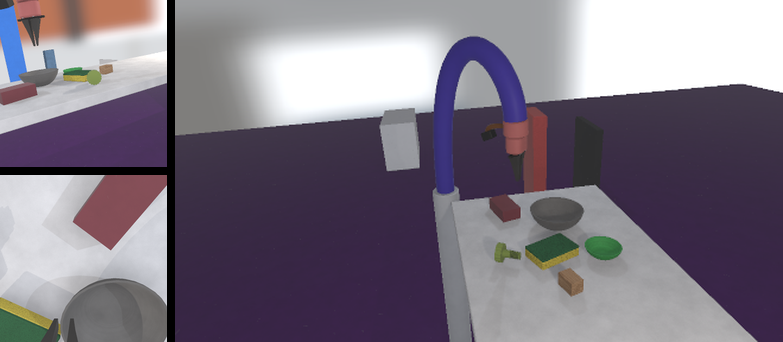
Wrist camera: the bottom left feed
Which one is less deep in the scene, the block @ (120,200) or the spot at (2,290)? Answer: block @ (120,200)
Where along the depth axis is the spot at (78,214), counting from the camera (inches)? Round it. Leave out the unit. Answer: 8
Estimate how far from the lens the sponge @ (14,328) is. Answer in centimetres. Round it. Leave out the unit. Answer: 28
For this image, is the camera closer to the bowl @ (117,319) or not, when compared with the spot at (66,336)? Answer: no
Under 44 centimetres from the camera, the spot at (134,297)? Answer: yes
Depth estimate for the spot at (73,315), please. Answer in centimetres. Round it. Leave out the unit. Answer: 28
